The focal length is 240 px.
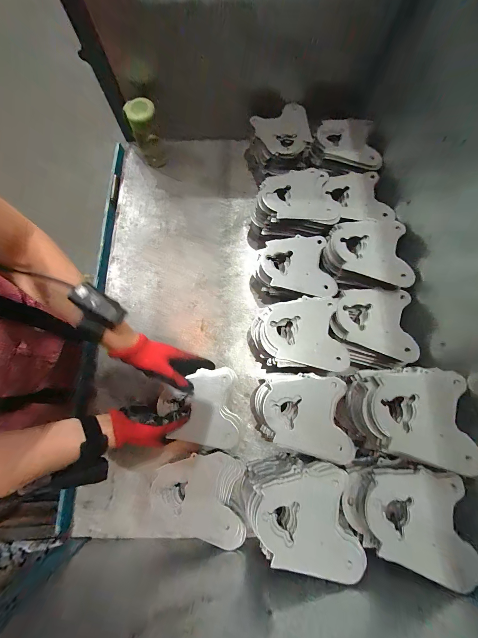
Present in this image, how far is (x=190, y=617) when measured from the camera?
0.288m

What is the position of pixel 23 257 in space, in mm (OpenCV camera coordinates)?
(-268, -76, 301)

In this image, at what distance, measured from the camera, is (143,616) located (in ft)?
0.960

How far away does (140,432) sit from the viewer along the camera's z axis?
387 millimetres

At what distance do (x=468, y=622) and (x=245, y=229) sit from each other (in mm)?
698

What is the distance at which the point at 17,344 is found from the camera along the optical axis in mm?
385

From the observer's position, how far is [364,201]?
0.513 meters

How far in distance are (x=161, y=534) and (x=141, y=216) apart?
68.5 centimetres

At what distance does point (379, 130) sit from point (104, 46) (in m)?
0.588

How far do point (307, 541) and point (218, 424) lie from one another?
207 millimetres

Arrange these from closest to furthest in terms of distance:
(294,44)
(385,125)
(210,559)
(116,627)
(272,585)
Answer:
(116,627) < (272,585) < (210,559) < (294,44) < (385,125)

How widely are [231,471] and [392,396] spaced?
297mm

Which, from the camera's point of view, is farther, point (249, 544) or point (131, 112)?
point (131, 112)

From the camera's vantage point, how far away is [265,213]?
510mm

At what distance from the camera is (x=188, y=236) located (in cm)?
59.9

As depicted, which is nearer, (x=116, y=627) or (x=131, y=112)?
(x=116, y=627)

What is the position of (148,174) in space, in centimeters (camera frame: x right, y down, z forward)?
(-24.4, -39.0, 65.6)

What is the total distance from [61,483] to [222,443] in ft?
0.792

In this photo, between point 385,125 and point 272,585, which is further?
point 385,125

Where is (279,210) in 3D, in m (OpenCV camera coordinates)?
(0.084, -0.223, 0.499)

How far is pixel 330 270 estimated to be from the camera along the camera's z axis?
480 mm

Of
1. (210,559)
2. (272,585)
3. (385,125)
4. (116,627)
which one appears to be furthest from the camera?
(385,125)

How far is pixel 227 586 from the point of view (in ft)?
1.094
